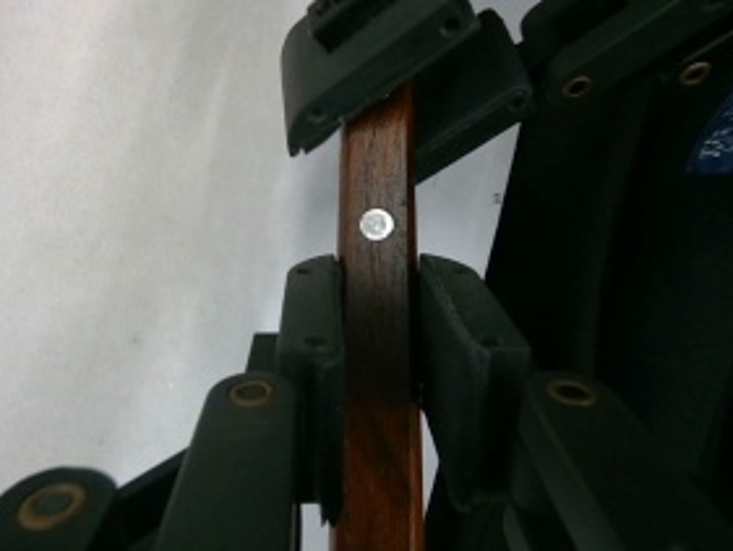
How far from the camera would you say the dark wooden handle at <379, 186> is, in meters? I'd estimate 0.092 meters.
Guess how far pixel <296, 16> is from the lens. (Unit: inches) It's about 5.9 inches away.
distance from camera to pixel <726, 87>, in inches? Pixel <726, 87> sits about 8.5 inches away.
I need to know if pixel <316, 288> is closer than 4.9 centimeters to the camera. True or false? false
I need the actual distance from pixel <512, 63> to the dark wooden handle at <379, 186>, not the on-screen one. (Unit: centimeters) Straight line: 3.3 centimeters.
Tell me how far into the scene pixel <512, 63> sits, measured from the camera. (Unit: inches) About 3.9 inches.
